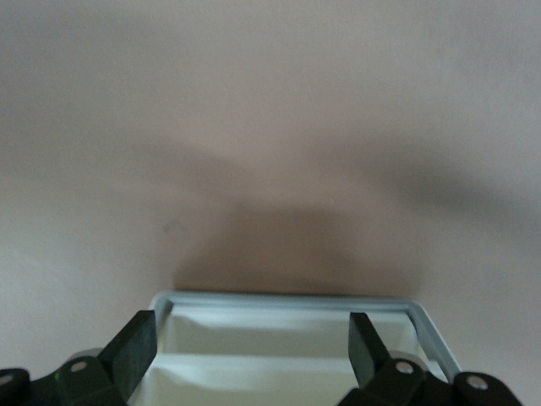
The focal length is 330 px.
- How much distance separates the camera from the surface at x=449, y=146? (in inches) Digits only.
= 11.1
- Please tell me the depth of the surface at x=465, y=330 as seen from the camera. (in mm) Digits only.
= 380
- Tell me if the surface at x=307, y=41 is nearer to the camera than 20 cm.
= no
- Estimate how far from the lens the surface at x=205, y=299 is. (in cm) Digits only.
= 34.1
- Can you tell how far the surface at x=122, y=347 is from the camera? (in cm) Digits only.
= 11.7
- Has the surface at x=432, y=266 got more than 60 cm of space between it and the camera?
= no
